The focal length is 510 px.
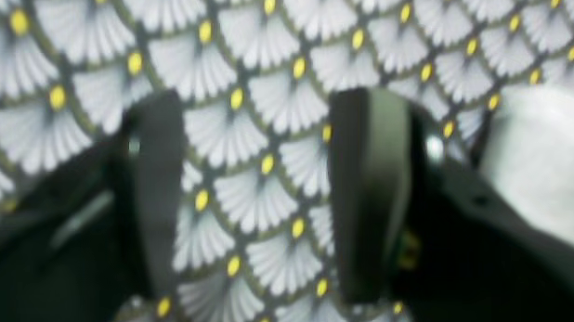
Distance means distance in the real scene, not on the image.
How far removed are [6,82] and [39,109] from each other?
1.3 cm

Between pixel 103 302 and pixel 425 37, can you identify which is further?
pixel 425 37

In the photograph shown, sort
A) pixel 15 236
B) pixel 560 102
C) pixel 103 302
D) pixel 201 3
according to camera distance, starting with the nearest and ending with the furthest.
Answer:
pixel 15 236 < pixel 103 302 < pixel 201 3 < pixel 560 102

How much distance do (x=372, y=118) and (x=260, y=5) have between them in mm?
114

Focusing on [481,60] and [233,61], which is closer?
[233,61]

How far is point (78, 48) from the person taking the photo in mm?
166

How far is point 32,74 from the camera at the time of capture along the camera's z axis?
0.162 m

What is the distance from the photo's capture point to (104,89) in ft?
0.557

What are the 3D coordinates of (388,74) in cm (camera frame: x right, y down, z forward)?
(4.2, -3.6, 21.0)

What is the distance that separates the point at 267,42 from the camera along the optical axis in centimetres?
19.1

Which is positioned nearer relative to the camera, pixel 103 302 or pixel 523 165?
pixel 103 302

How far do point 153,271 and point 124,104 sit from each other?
9.2 cm

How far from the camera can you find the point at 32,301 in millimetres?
71

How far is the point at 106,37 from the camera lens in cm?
17.0

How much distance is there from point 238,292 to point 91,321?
103 mm

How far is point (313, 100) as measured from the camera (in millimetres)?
197

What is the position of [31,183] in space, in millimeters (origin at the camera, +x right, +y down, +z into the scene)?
(-84, 7, 161)

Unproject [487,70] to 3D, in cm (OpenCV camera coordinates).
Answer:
(9.0, -4.1, 23.1)

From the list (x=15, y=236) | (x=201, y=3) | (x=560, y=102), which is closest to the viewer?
(x=15, y=236)

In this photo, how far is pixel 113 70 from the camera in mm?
171

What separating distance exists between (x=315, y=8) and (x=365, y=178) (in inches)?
4.95

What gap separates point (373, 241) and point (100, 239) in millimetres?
47

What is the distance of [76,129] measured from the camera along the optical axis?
6.56 inches
